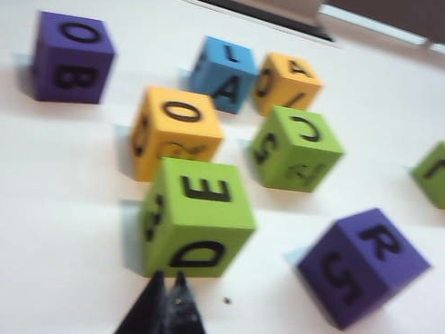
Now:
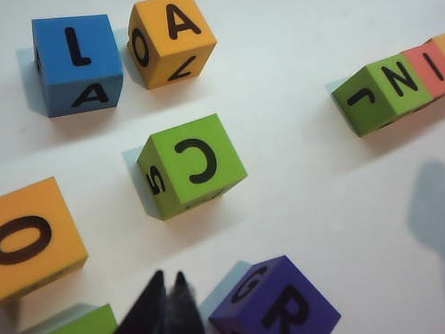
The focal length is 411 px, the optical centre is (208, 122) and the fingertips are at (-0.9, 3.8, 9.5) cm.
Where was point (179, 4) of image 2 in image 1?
[296, 62]
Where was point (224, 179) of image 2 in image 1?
[326, 146]
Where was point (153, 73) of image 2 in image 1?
[271, 98]
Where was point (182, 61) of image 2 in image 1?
[295, 93]
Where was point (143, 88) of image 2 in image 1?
[257, 114]
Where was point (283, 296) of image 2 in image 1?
[376, 229]
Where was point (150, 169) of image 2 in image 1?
[262, 141]
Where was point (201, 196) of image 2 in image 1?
[308, 149]
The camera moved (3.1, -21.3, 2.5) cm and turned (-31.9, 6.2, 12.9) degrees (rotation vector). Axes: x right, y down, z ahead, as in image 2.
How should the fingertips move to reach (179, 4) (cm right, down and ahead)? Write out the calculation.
Same point in image 1: (296, 62)
Lens distortion: small
Without the rotation = (296, 62) rotated by (31.9, -6.2, -12.9) degrees = (218, -240)
Disparity in y = -240 - 4 = -244 px
Pixels from centre = -240 - 122 = -362 px
Depth = (focal length * move down - pixels from centre * move ahead) / disparity = (411 * (-21.3) - (-362) * 2.5) / (-244) = (-8754.3 - (-905)) / (-244) = -7849.3 / (-244) = 32.2 cm
Right of the camera = (x - centre x) * depth / focal length = (179 - 208) * 32.2 / 411 = -2.3 cm
Down from the camera = (y - centre y) * depth / focal length = (4 - 122) * 32.2 / 411 = -9.2 cm
From the fingertips = (right, down, depth) - fingertips = (-2.3, -9.2, 32.2) - (-0.9, 3.8, 9.5) = (-1.4, -13.0, 22.7) cm
Between the fingers? no
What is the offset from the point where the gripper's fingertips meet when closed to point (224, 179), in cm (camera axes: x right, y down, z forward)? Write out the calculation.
Same point in image 1: (326, 146)
Lens distortion: small
Without the rotation = (326, 146) rotated by (31.9, -6.2, -12.9) degrees = (267, -124)
Disparity in y = -124 - 179 = -303 px
Pixels from centre = -124 - 122 = -246 px
Depth = (focal length * move down - pixels from centre * move ahead) / disparity = (411 * (-21.3) - (-246) * 2.5) / (-303) = (-8754.3 - (-615)) / (-303) = -8139.3 / (-303) = 26.9 cm
Right of the camera = (x - centre x) * depth / focal length = (224 - 208) * 26.9 / 411 = 1.0 cm
Down from the camera = (y - centre y) * depth / focal length = (179 - 122) * 26.9 / 411 = 3.7 cm
From the fingertips = (right, down, depth) - fingertips = (1.0, 3.7, 26.9) - (-0.9, 3.8, 9.5) = (1.9, -0.1, 17.4) cm
Between the fingers? no
